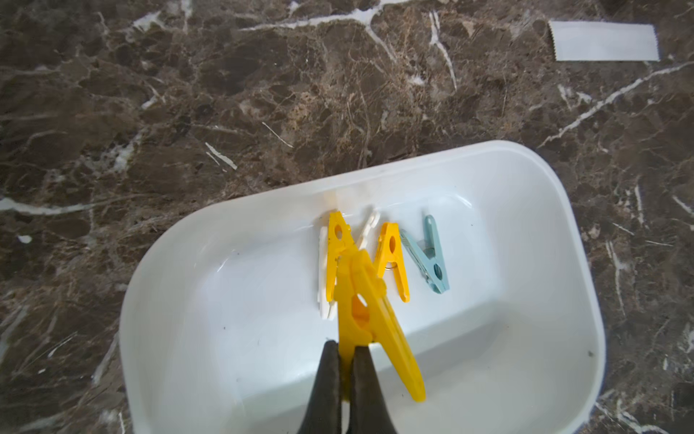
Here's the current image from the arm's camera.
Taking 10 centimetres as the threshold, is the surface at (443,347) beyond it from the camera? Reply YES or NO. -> YES
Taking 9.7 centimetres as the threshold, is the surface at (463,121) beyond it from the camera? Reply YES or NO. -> YES
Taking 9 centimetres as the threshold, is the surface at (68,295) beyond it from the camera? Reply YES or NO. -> YES
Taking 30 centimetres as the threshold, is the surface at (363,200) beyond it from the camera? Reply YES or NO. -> NO
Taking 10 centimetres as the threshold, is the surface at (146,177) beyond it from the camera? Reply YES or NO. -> YES
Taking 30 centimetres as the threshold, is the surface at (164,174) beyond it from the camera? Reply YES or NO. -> NO
